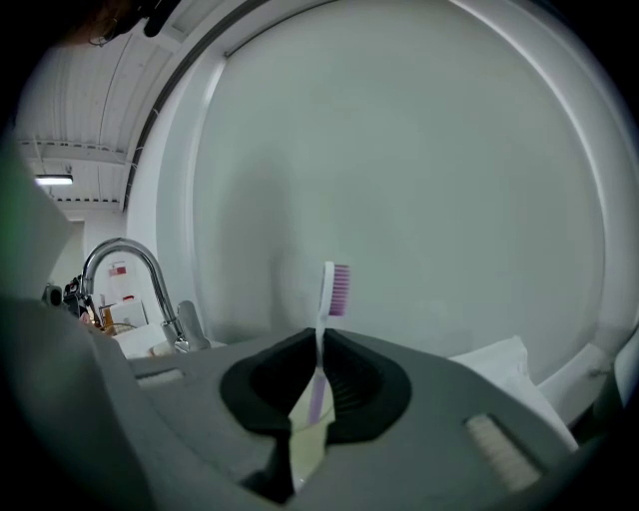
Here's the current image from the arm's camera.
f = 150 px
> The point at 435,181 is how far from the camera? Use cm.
The point at 435,181 sits about 21.3 cm away.
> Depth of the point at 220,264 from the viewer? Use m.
It's about 0.402 m away.
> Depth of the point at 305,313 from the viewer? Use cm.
Its depth is about 31.3 cm.
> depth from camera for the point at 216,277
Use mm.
Roughly 412 mm from the viewpoint.
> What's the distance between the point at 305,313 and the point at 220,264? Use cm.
It's about 29.8 cm.
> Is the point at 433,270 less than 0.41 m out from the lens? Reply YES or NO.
YES
